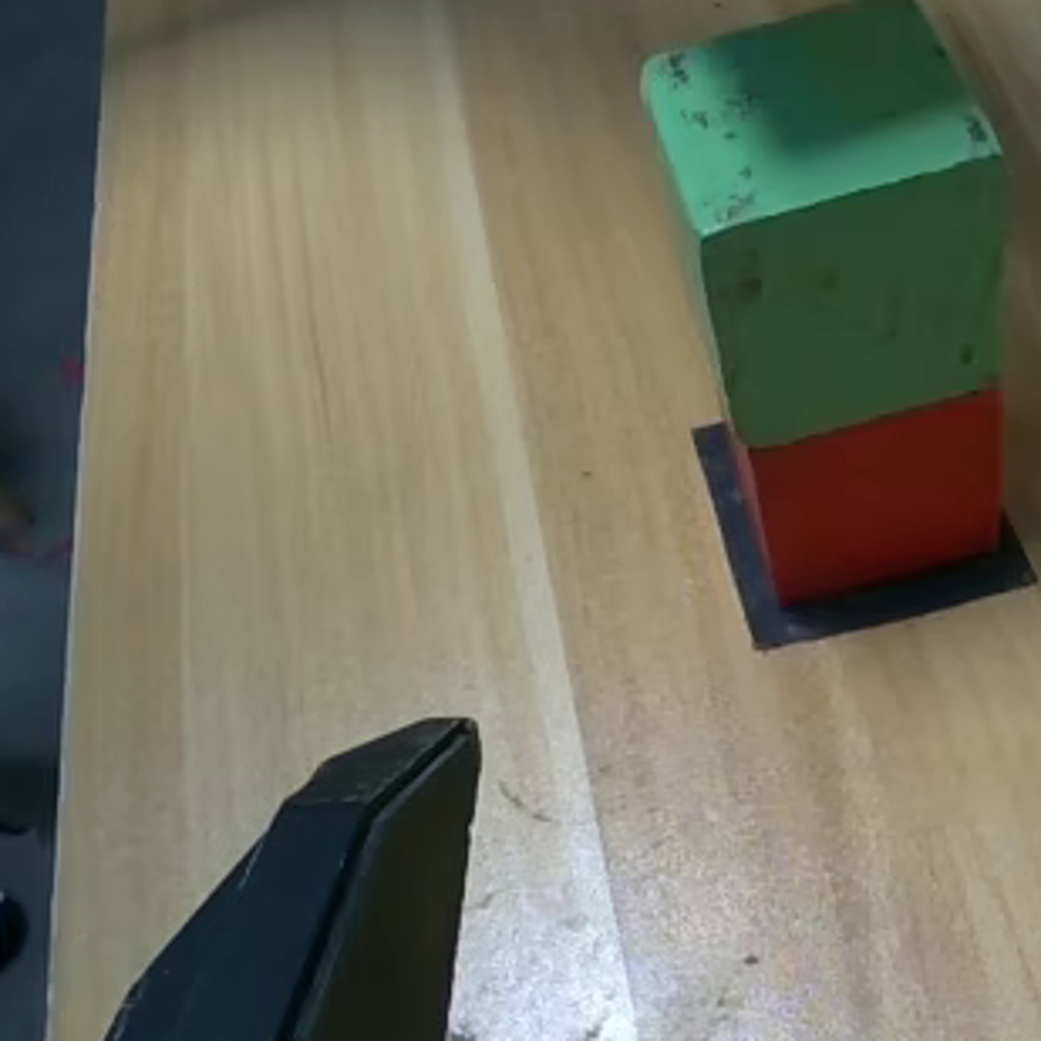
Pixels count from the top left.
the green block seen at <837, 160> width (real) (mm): 39
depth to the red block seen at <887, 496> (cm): 20.8
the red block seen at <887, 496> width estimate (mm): 39
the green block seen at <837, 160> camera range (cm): 16.6
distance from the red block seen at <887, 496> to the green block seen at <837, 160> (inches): 2.2
